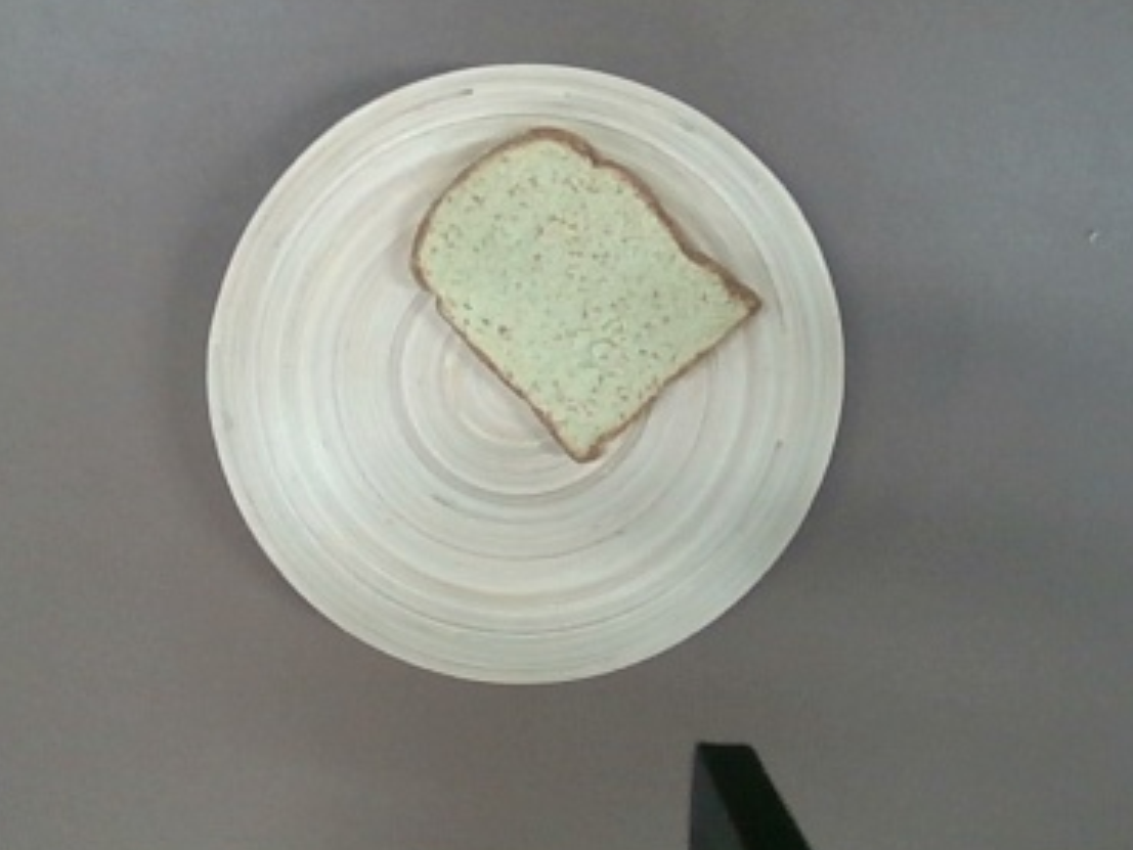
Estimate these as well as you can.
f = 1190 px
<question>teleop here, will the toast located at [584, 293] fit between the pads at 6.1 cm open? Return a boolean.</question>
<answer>false</answer>
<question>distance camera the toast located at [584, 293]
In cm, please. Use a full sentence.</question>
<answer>The toast located at [584, 293] appears at a camera distance of 55.9 cm.</answer>
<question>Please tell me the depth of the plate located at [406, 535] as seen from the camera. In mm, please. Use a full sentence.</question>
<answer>Along the camera's viewing axis, the plate located at [406, 535] is 602 mm out.</answer>
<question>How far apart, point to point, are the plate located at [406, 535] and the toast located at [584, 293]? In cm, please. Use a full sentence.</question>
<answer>The distance from the plate located at [406, 535] to the toast located at [584, 293] is 15.2 cm.</answer>
